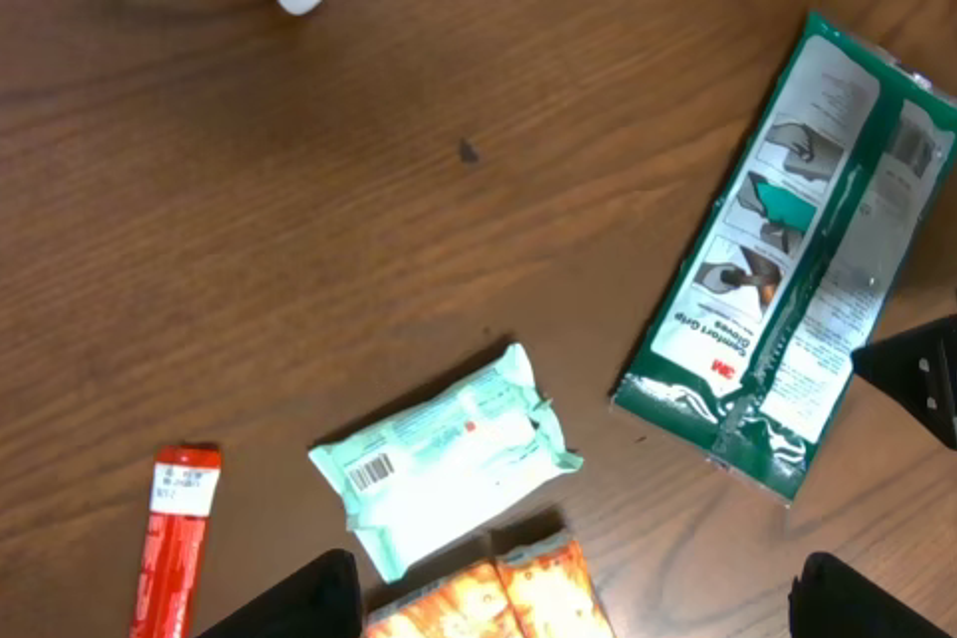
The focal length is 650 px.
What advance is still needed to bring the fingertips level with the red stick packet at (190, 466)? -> Something like 21.4 centimetres.
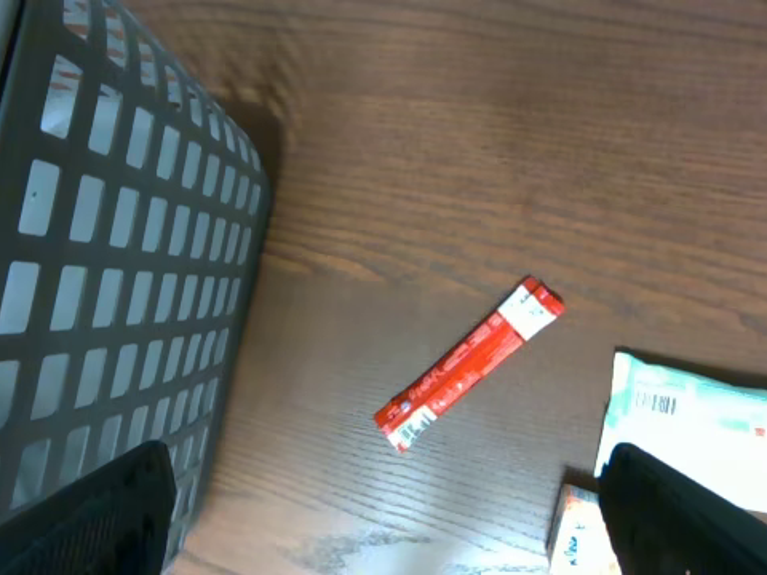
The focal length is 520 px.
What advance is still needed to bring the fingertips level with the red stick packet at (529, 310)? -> Something like 25.0 centimetres.
